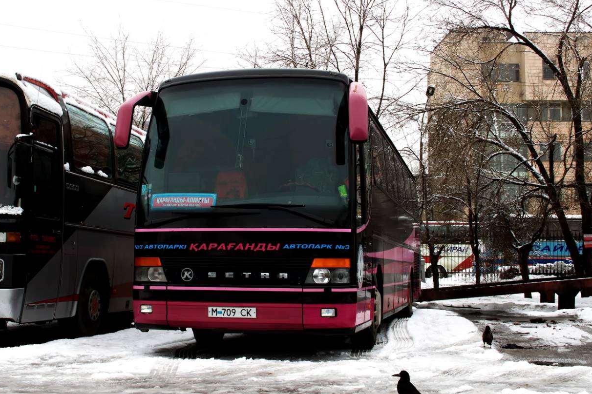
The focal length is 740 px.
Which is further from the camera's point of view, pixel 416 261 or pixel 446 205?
pixel 446 205

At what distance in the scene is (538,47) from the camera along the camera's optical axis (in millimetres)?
24583

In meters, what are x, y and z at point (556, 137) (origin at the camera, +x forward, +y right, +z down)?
(24.66, 8.58, -1.97)

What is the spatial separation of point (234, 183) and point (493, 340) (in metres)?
5.95

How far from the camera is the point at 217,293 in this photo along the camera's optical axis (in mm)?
8303

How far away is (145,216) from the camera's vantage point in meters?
8.65

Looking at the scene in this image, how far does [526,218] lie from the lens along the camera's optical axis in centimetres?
2924

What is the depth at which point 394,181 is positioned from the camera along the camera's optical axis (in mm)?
13573

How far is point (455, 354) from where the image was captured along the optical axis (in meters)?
9.50

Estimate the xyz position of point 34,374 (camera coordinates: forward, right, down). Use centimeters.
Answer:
(715, -253, 172)

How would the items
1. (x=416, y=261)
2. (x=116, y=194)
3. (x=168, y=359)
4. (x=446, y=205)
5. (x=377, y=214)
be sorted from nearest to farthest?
(x=168, y=359)
(x=377, y=214)
(x=116, y=194)
(x=416, y=261)
(x=446, y=205)

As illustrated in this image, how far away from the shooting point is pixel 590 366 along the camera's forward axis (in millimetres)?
8787

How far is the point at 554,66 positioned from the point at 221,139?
1779cm

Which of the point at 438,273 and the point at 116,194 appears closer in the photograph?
the point at 116,194

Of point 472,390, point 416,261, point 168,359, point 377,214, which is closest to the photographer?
point 472,390

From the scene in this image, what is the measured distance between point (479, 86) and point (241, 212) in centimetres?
1840

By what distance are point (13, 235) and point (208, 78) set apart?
3.04 m

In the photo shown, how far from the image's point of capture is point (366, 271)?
354 inches

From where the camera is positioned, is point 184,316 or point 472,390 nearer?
point 472,390

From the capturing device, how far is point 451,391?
6.45 metres

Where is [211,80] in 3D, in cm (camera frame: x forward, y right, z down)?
(895, -102, -141)

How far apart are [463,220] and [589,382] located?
26679mm

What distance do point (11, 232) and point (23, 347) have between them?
55.1 inches
